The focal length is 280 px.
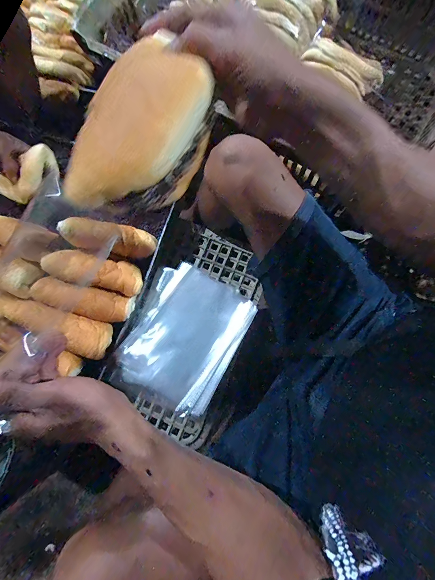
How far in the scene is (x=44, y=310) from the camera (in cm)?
42.9

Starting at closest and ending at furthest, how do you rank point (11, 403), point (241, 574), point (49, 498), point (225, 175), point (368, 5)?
point (11, 403) < point (241, 574) < point (225, 175) < point (49, 498) < point (368, 5)

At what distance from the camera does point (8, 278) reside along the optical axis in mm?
414

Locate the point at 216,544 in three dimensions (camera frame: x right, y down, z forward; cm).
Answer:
(-0.1, 21.1, 22.9)

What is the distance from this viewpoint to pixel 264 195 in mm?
368

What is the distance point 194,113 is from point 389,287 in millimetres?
288

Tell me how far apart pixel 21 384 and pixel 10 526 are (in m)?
0.307

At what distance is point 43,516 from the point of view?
395 mm

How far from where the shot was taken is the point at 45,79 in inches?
23.90

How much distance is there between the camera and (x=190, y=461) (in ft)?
0.835

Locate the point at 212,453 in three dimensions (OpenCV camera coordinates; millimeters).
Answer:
(-8, 229, 388)

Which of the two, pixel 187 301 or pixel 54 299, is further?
pixel 187 301

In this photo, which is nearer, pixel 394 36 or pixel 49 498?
pixel 49 498

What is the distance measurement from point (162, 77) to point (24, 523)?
1.786 feet

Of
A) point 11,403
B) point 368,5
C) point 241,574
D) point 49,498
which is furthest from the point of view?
point 368,5

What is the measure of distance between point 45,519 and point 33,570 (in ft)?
0.215

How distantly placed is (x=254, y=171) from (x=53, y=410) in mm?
331

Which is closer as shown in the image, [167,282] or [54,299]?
[54,299]

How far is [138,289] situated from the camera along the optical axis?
459 millimetres

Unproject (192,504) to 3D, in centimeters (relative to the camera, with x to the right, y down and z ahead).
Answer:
(-2.1, 18.3, 23.6)

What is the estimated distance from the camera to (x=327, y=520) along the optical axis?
0.235 meters

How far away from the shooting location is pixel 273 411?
0.401m

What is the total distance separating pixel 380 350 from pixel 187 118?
1.109 ft
